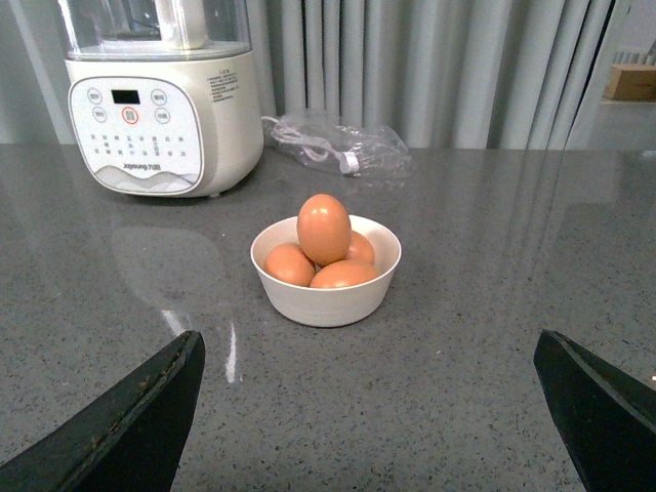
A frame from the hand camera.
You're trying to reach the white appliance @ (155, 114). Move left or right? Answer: Looks like left.
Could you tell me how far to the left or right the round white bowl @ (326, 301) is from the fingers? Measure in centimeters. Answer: 1 centimeter left to line up with the round white bowl @ (326, 301).
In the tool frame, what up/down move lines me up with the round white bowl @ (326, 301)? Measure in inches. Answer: The gripper's vertical error to the round white bowl @ (326, 301), expressed in its own frame, is 4 inches down.
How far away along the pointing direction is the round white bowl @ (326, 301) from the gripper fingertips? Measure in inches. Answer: It's 6 inches.
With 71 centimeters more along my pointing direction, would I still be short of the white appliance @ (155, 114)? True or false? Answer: false
